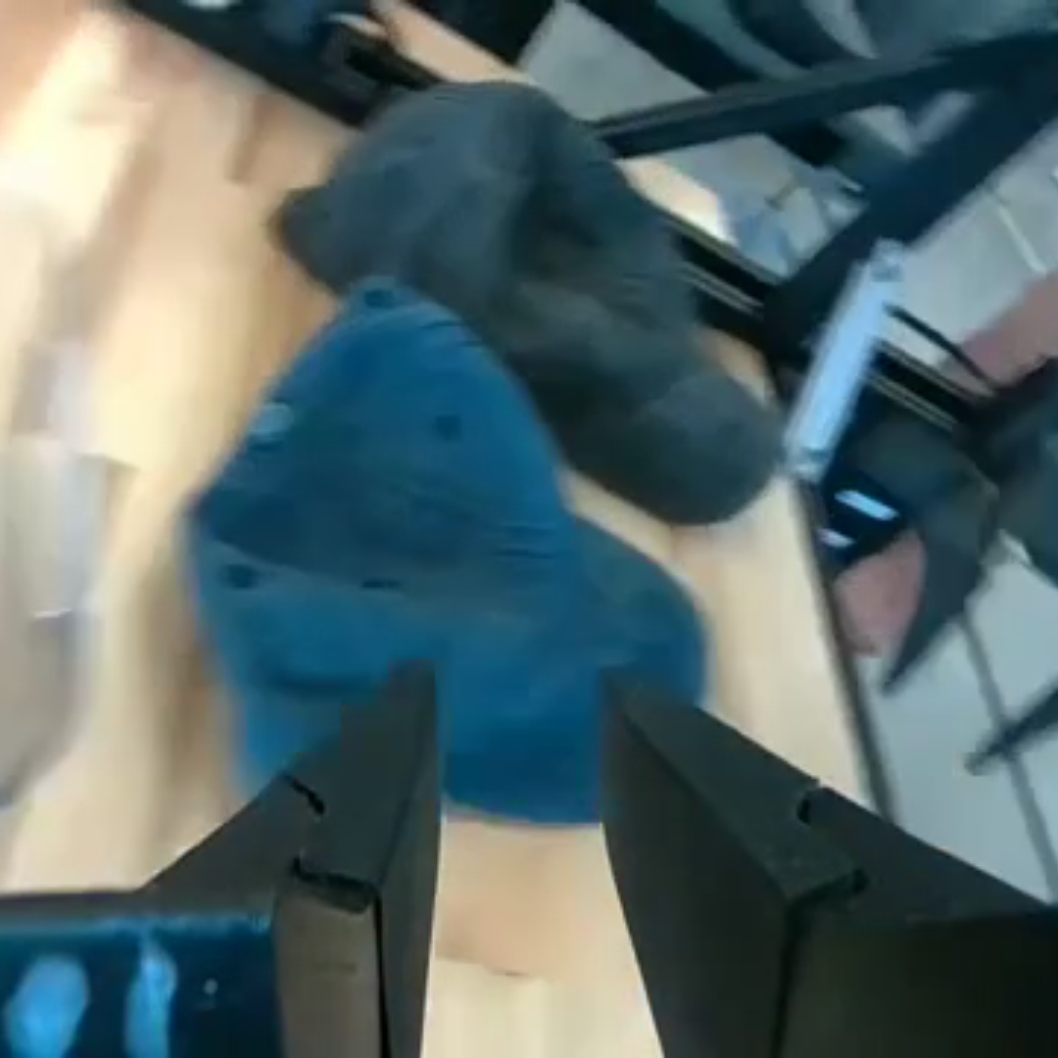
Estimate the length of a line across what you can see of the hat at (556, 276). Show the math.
True size ≈ 25.7 cm
Endpoints: (362, 136), (778, 438)
Size in pixels = √((778 - 362)² + (438 - 136)²) = 514 px
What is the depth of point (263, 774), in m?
0.269
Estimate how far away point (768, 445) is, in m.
0.493
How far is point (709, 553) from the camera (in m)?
0.487
